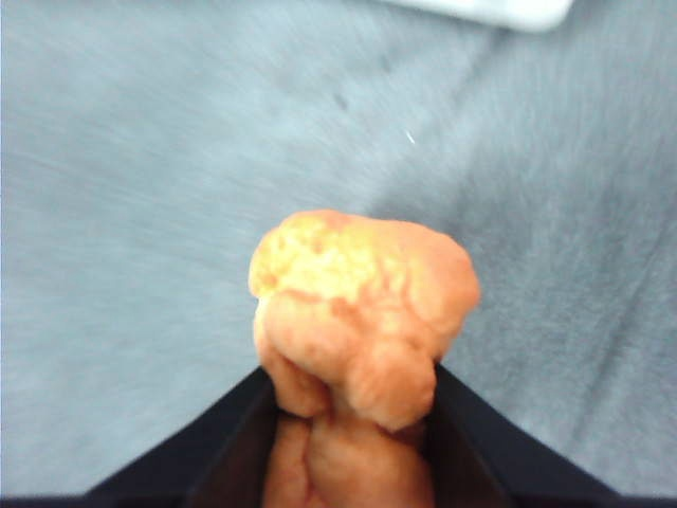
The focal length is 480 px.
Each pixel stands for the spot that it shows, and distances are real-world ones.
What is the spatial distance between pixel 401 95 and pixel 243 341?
0.11m

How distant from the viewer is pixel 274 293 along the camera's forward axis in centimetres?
9.6

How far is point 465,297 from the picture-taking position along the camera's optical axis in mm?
95

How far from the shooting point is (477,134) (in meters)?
0.18

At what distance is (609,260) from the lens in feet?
0.55

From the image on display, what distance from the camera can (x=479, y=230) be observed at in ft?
0.58

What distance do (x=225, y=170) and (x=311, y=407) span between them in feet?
0.40

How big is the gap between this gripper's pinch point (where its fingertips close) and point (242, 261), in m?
0.08

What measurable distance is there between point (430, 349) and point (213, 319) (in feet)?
0.37

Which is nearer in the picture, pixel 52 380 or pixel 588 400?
pixel 588 400

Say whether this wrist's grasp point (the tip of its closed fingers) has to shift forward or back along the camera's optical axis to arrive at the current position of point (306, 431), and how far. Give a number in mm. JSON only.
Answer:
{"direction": "back", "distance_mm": 26}

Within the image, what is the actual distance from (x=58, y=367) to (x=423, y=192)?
0.510ft

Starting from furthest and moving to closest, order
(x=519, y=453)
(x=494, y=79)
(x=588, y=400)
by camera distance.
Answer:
1. (x=494, y=79)
2. (x=588, y=400)
3. (x=519, y=453)

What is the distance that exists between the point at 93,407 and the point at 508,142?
18.5 centimetres

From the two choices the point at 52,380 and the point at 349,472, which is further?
the point at 52,380

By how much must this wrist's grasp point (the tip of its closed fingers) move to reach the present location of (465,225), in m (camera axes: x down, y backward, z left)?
(-0.039, -0.053, -0.043)

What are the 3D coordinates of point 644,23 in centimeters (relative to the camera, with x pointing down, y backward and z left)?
(-8.7, -18.0, -11.3)

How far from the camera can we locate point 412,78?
0.19 meters

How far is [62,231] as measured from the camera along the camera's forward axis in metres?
0.19

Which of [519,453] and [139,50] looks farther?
[139,50]

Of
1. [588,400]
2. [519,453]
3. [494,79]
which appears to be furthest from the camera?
[494,79]

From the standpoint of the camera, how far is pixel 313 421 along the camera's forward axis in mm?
95

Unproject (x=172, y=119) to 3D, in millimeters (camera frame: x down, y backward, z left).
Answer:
(-55, -196, 71)

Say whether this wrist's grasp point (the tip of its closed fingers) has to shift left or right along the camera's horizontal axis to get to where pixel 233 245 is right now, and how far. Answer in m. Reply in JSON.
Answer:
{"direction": "left", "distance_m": 0.045}

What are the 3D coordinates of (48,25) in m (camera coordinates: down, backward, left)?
(-0.100, -0.210, 0.131)

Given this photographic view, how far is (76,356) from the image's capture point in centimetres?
18.5

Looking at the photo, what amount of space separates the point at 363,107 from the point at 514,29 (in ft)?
0.21
